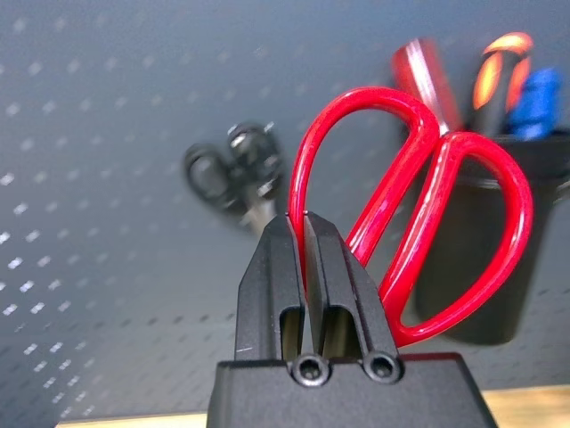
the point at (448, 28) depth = 8 in
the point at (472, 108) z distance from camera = 9 in
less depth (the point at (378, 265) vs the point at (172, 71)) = the point at (172, 71)
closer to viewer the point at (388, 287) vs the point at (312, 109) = the point at (388, 287)
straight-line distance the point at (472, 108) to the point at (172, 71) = 7 in
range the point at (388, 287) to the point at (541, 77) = 7 in
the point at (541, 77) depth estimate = 8 in
